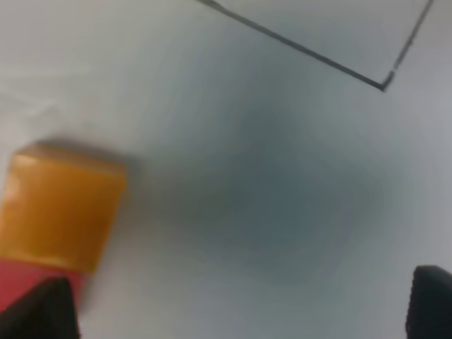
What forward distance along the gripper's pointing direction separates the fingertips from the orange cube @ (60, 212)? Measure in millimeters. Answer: I'd say 55 mm.
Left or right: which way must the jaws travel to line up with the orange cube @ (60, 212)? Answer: Left, I think.
